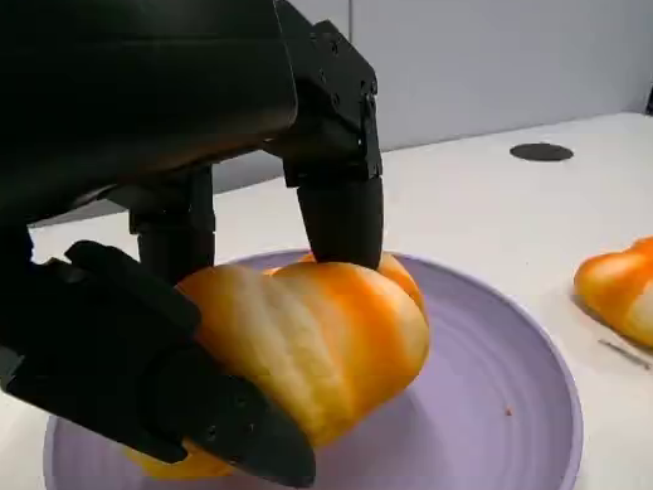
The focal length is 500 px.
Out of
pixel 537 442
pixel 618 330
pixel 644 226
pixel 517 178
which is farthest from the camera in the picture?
pixel 517 178

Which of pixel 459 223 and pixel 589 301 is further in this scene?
pixel 459 223

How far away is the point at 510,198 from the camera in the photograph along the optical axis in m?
0.382

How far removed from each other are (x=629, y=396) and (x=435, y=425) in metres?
0.082

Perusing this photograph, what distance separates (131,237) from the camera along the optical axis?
0.379 m

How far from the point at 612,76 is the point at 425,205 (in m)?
0.321

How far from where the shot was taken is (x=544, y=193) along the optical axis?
0.386 metres

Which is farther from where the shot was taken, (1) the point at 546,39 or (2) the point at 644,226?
(1) the point at 546,39

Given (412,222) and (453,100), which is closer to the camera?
(412,222)

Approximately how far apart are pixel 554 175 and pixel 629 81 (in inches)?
9.33

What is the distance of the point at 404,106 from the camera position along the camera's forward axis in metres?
0.486

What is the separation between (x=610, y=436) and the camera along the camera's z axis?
0.614 ft

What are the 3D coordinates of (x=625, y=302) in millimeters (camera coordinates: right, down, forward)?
(135, 26, 227)

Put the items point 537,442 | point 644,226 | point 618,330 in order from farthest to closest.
point 644,226
point 618,330
point 537,442

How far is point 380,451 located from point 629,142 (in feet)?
1.374

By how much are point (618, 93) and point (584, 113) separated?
1.76 inches

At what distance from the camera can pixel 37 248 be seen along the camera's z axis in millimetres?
374

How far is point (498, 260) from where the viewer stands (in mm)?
305

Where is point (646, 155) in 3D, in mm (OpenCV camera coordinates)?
(275, -77, 437)

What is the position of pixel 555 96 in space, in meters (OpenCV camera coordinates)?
(0.241, -0.157, 0.535)

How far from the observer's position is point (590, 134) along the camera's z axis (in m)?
0.497

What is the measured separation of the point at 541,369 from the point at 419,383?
0.049 m

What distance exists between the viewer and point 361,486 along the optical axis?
171 millimetres
